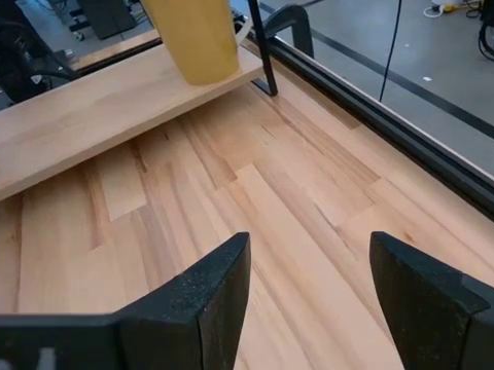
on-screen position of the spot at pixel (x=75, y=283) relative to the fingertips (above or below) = below
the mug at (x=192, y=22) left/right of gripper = left
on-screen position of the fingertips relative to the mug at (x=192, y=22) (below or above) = below
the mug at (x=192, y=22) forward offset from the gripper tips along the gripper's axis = 30.1 centimeters
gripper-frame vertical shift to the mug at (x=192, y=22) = 9.6 centimeters up
